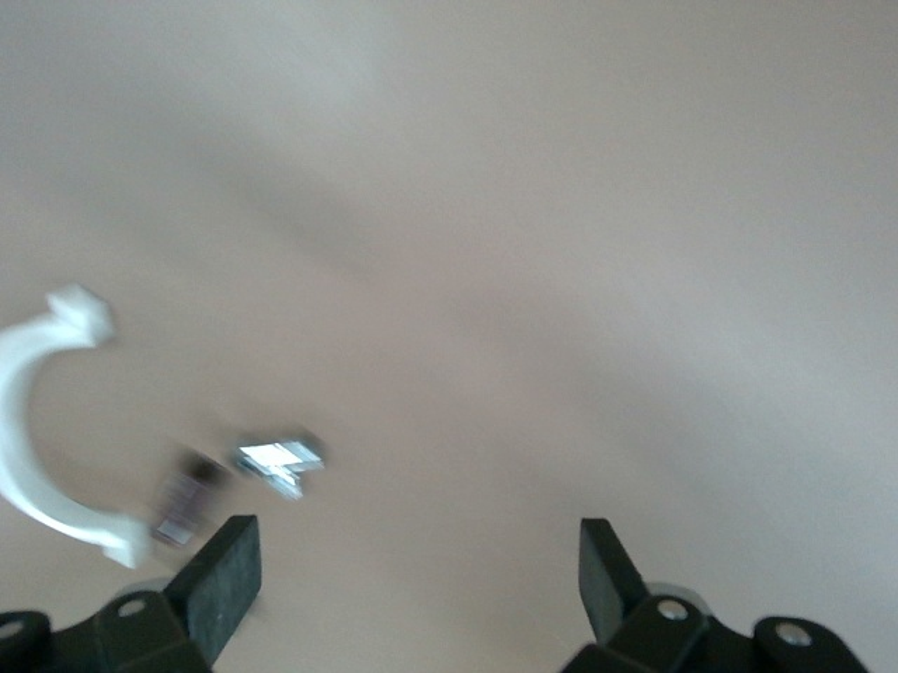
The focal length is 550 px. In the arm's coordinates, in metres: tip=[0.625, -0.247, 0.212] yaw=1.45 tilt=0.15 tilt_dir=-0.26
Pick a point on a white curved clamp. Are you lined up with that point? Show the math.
White curved clamp: at (11, 436)
Where the gripper would land: (443, 362)
Gap right in the picture ~ -0.313 m
Gap up in the picture ~ -0.050 m
Picture right, in the arm's axes = (cos(yaw), sin(yaw)) = (cos(1.45), sin(1.45)) = (0.121, 0.993)
Picture up, in the arm's axes = (-sin(yaw), cos(yaw)) = (-0.993, 0.121)
Move = gap right * picture right + gap up * picture up = -0.313 * (0.121, 0.993) + (-0.050) * (-0.993, 0.121) = (0.012, -0.317) m
Goal = tip + move = (0.625, -0.247) + (0.012, -0.317) = (0.637, -0.564) m
Distance to move = sqrt(0.012**2 + (-0.317)**2) = 0.317 m
Lined up (within 0.02 m)? 0.317 >= 0.02, so no
